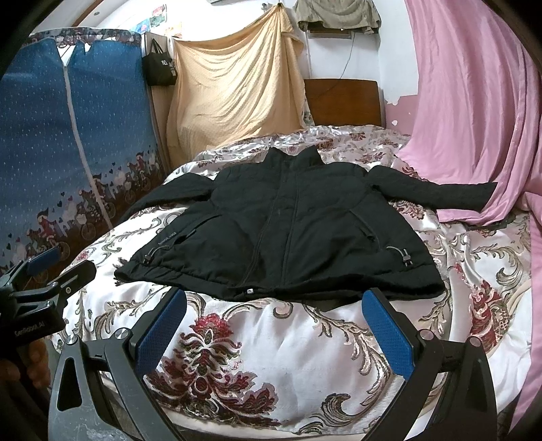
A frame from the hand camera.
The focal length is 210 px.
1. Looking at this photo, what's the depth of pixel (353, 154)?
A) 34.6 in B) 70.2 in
A
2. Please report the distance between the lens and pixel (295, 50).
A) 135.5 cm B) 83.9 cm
A
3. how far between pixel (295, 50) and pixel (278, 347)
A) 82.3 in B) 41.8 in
A
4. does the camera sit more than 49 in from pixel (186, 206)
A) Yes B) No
B
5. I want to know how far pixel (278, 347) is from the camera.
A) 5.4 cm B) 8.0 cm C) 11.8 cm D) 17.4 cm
D
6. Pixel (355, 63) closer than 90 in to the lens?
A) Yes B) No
A
